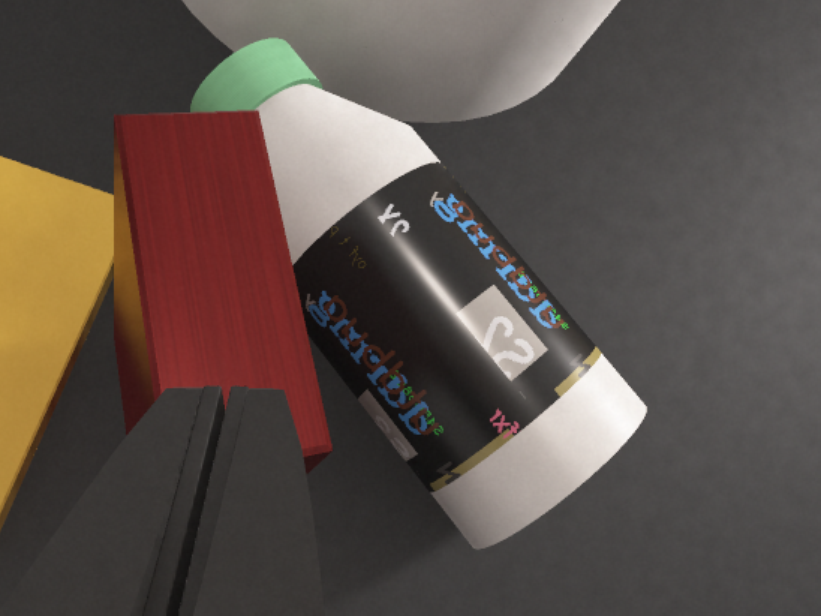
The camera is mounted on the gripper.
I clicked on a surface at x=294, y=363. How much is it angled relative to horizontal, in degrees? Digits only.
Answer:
0
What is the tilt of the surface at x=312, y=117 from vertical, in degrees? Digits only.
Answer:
63
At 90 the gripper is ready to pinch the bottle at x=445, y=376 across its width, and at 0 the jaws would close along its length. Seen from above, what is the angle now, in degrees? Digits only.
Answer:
49
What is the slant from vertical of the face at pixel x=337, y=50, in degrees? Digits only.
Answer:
1
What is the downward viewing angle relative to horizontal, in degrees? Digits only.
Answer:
61
